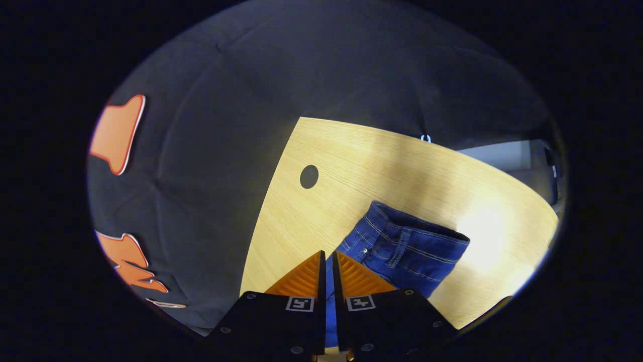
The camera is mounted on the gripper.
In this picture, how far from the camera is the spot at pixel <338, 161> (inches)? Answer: Approximately 12.6 in
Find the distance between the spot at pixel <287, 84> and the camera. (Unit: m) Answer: Approximately 0.345 m
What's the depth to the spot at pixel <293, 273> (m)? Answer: Approximately 0.097 m
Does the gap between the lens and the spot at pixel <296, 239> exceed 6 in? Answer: Yes
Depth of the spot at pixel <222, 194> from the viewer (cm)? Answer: Approximately 35.7 cm
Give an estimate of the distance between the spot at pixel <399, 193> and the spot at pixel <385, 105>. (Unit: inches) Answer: Approximately 16.4 in
